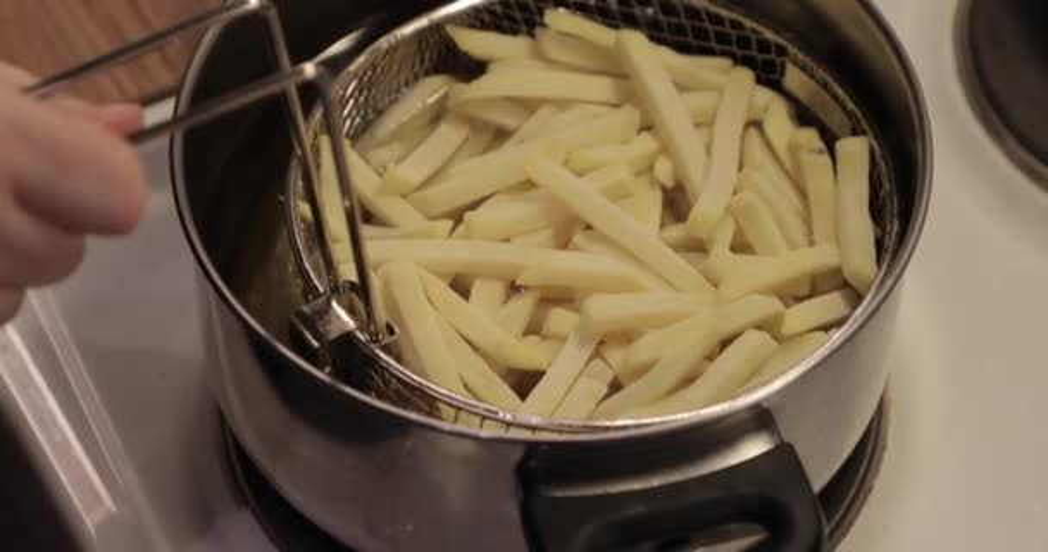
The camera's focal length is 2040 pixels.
**Question:** Give me the depth of the raw french fry at column 514, row 161. Answer in a sentence.
**Answer:** The z-distance from the camera to the raw french fry at column 514, row 161 is 61.6 centimetres.

**Question:** Need to know how long the raw french fry at column 514, row 161 is before moving on. Answer in a sentence.
**Answer:** The object referred to as the raw french fry at column 514, row 161 is roughly 7.3 centimetres long.

**Question:** How wide is the raw french fry at column 514, row 161 from the gripper's point of view? Answer in a sentence.
**Answer:** The width across the raw french fry at column 514, row 161 works out to 1.1 centimetres.

